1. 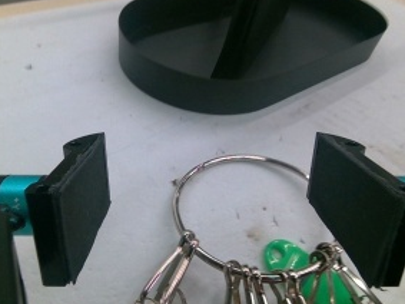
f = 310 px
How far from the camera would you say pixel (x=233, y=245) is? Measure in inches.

approx. 6.2 inches

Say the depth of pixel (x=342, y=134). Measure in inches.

approx. 9.3 inches

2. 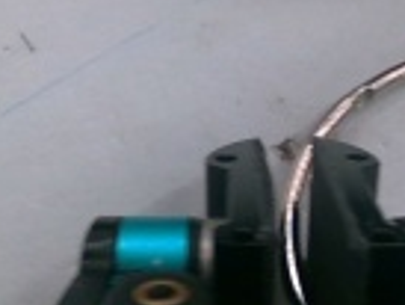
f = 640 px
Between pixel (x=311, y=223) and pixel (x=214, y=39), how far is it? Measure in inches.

approx. 2.2 inches

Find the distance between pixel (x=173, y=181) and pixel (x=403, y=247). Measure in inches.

approx. 2.2 inches

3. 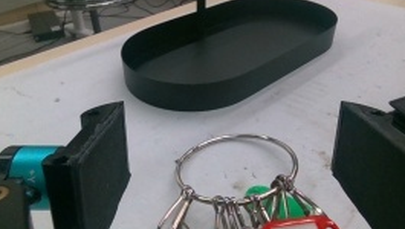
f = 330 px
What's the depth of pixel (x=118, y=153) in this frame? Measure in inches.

approx. 3.9 inches

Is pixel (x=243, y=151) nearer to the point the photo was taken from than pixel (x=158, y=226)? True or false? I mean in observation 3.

false

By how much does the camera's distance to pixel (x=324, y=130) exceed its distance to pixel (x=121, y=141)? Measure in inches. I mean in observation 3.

approx. 7.2 inches

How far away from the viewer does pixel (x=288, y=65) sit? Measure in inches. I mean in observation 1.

approx. 11.7 inches

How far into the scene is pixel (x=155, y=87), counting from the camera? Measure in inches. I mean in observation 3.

approx. 12.0 inches

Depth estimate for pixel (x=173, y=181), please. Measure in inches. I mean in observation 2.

approx. 4.7 inches

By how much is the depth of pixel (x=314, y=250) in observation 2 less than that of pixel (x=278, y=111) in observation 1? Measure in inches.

6.0 inches

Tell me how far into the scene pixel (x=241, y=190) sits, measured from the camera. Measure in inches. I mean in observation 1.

approx. 7.2 inches

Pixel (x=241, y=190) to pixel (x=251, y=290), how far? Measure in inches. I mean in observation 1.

approx. 2.7 inches

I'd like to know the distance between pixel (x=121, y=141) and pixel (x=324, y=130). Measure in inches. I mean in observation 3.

approx. 8.8 inches

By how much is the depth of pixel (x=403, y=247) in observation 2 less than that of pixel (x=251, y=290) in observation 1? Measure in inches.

2.1 inches

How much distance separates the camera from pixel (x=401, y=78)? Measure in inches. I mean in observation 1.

approx. 12.3 inches

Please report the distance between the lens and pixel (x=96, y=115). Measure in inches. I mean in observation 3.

approx. 3.8 inches

